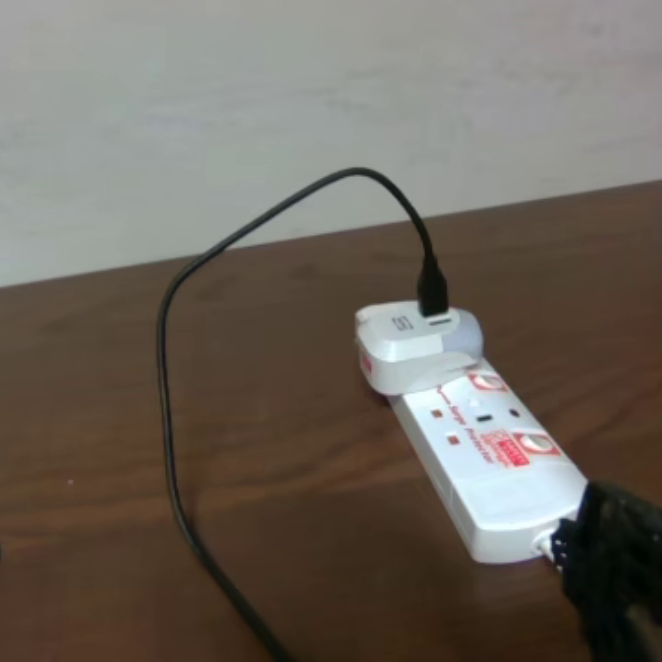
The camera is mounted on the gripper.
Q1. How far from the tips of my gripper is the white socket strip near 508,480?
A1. It's 22.2 centimeters.

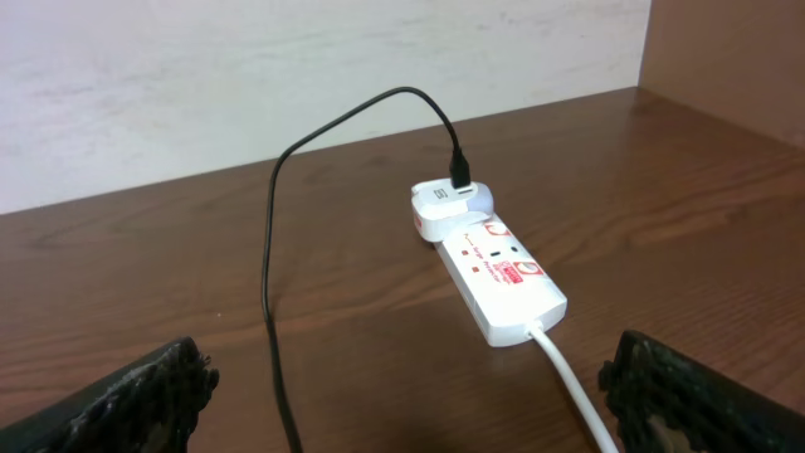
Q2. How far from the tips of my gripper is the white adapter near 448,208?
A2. It's 25.9 centimeters.

